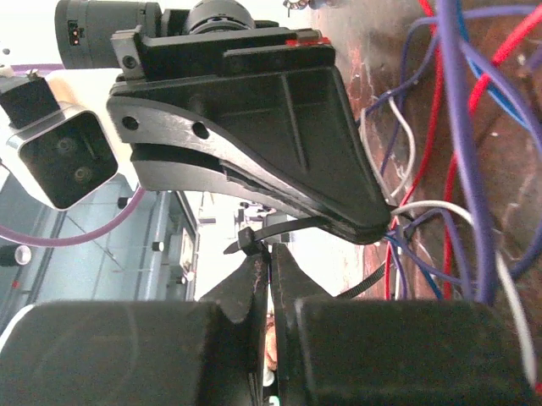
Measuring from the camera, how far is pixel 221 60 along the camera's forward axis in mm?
147

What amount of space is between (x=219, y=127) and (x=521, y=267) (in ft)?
0.364

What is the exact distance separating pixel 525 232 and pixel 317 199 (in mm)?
63

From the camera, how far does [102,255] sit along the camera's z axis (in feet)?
11.883

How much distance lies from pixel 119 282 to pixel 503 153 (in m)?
4.229

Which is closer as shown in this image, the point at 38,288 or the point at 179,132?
the point at 179,132

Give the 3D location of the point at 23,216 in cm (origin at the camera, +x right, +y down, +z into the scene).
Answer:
(-202.3, 8.7, 266.1)

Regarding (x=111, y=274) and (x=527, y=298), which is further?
(x=111, y=274)

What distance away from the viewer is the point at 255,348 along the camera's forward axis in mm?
53

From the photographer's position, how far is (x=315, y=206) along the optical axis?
4.84 inches

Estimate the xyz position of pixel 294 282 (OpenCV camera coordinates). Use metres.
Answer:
(0.006, 0.022, 0.093)

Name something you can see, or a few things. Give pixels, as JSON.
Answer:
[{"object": "zip tie", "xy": [254, 238]}]

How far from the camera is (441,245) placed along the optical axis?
111 mm

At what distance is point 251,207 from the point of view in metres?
3.225

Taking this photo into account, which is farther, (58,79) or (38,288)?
(38,288)

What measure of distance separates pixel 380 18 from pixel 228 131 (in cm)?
9.8

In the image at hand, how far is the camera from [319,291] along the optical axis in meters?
0.086

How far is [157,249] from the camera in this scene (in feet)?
13.985
